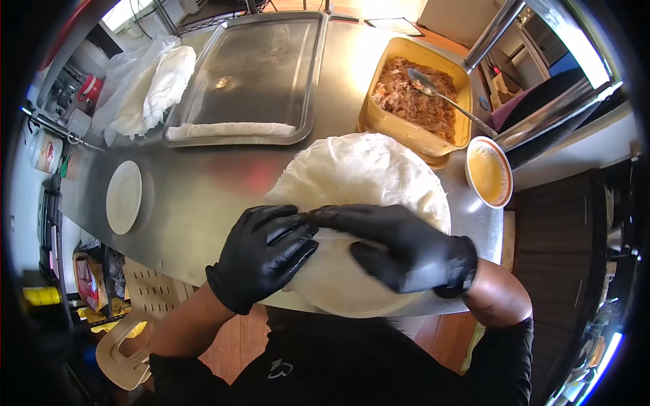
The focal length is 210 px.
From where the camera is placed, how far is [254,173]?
434mm

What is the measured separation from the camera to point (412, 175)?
0.27 m

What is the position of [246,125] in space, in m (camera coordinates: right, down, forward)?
(-0.123, -0.122, 0.284)

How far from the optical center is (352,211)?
19.2 cm

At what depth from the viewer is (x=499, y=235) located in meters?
0.29

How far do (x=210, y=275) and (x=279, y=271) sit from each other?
87mm

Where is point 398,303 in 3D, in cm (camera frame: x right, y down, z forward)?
(10.0, 13.6, 25.5)

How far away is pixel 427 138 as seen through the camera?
0.25 metres

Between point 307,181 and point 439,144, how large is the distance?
18.7 cm

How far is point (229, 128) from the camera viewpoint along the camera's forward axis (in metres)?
0.28

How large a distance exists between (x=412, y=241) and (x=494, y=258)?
27.8 centimetres

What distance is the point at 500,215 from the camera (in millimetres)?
299

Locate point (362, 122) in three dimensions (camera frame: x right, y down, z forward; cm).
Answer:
(5.6, -12.9, 29.9)

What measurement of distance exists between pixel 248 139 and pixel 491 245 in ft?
1.52

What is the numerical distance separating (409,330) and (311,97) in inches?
22.82

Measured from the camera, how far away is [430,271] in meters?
0.16

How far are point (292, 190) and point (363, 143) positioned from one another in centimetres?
11.4

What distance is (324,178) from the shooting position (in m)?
0.27
